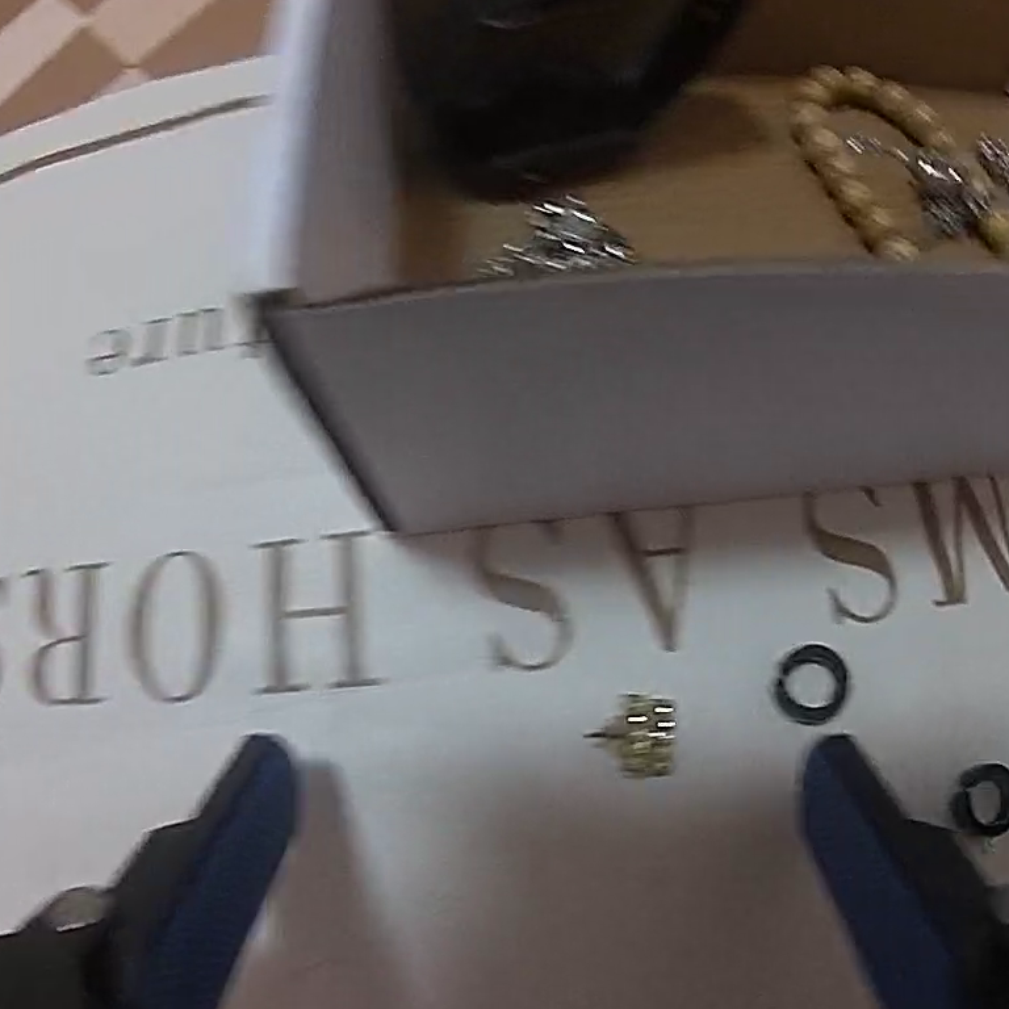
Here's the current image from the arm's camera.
the small gold earring span across	1.3 centimeters
range to the small gold earring	12.9 centimeters
